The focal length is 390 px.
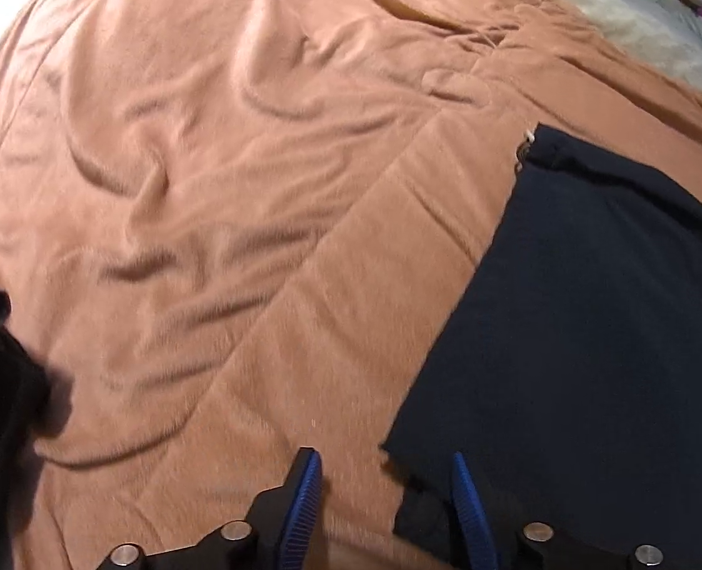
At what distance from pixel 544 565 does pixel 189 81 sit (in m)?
0.310

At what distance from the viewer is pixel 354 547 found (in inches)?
4.18

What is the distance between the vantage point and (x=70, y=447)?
0.119 meters

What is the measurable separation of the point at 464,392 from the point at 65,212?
25.3 centimetres

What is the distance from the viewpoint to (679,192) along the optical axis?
7.41 inches

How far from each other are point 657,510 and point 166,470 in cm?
19.6

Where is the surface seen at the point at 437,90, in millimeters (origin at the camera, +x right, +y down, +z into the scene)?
(61, -150, 262)

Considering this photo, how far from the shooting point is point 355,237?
0.183 m

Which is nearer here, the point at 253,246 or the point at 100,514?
the point at 100,514

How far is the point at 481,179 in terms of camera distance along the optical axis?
8.22 inches

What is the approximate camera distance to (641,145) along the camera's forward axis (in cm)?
23.7

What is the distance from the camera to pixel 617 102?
0.874 feet

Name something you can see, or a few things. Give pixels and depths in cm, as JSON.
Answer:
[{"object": "orange blanket", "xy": [223, 173], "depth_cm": 21.0}]

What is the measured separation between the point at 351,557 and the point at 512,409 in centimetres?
8.0

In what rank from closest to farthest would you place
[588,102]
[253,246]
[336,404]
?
1. [336,404]
2. [253,246]
3. [588,102]

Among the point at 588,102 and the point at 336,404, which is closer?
the point at 336,404

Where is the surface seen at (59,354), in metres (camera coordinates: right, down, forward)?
(-0.138, 0.024, 0.143)

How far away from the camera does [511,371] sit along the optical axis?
13.9 cm
